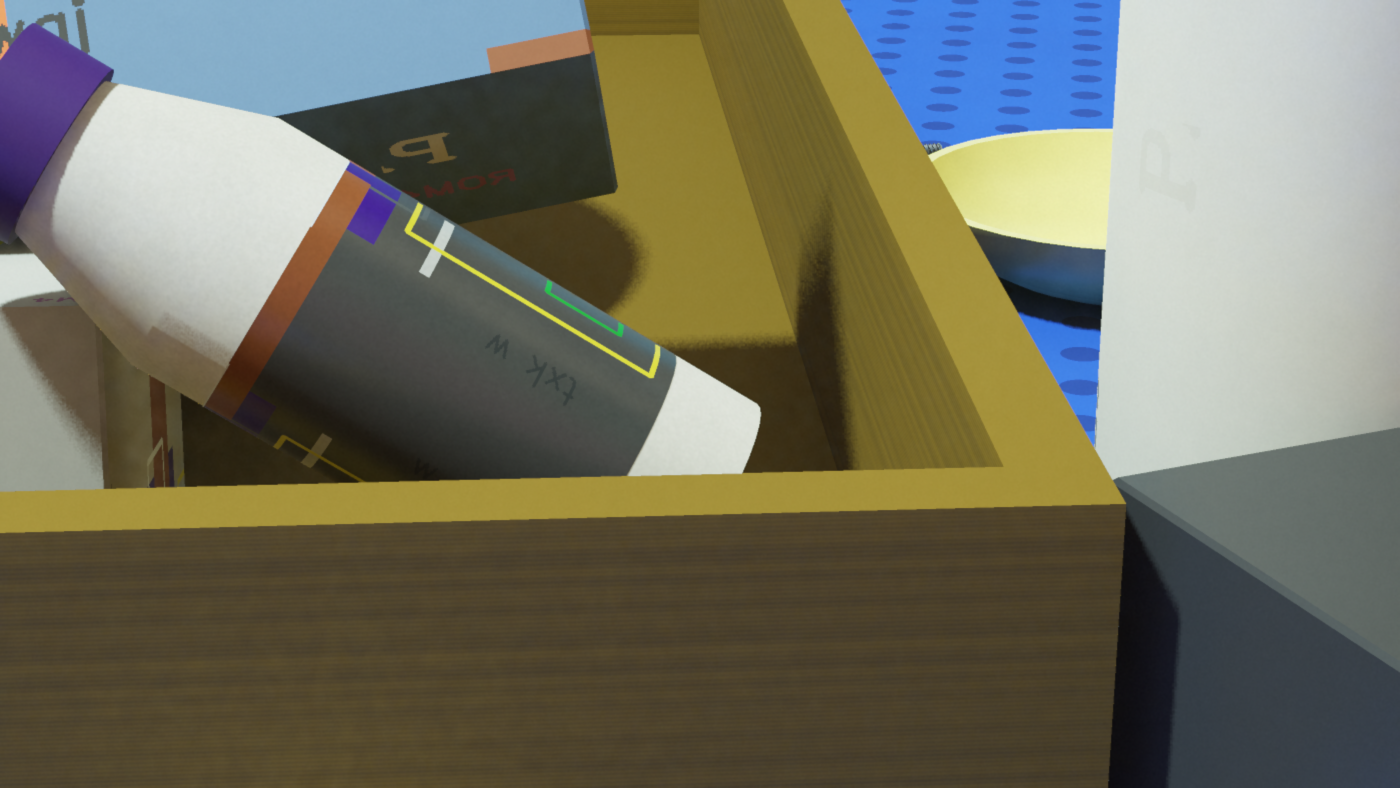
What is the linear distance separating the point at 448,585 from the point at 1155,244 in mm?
131

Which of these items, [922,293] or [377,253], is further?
[922,293]

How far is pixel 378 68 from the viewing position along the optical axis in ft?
1.474

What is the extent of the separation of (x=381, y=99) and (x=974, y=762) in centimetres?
16.3

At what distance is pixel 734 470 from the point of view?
389 millimetres

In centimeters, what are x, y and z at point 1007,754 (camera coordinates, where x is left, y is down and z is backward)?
(-4.2, 4.9, -35.9)

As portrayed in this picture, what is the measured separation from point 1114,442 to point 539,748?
0.402ft

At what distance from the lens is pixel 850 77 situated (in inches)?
22.19

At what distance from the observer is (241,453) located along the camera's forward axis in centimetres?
55.5

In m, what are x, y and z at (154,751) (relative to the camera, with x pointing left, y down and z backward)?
(0.072, 0.047, -0.350)

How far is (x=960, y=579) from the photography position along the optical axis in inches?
13.77

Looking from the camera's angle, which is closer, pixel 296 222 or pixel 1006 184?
pixel 296 222

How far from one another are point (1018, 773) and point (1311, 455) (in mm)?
62

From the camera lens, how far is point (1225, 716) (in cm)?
34.9

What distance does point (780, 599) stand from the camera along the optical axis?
1.144 ft

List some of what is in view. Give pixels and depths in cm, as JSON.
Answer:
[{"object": "bottle", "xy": [330, 296], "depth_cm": 37.6}]

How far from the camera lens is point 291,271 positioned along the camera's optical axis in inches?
14.75
